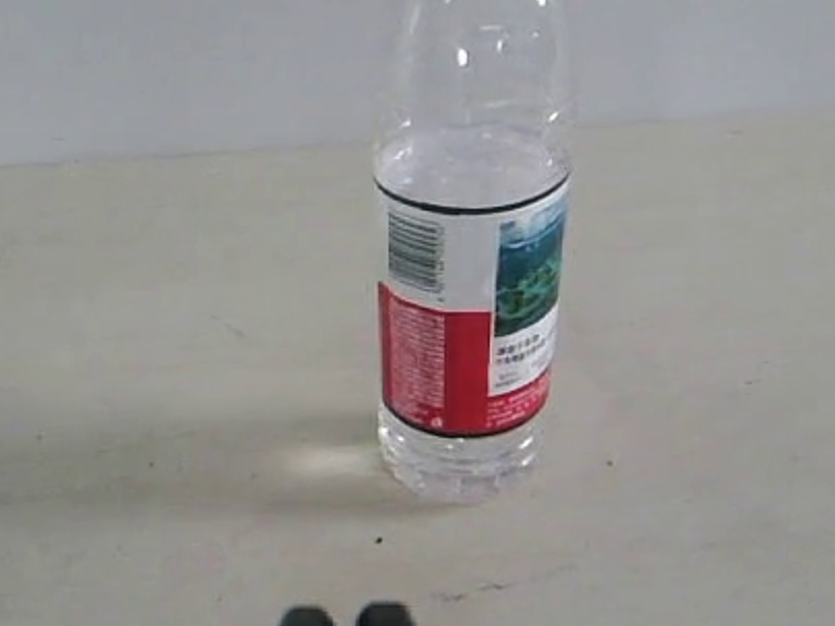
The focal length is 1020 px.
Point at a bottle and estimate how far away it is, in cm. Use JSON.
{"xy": [474, 302], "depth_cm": 32.8}
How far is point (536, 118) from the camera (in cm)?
30.7
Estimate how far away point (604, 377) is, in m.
0.45
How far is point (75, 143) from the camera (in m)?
0.66
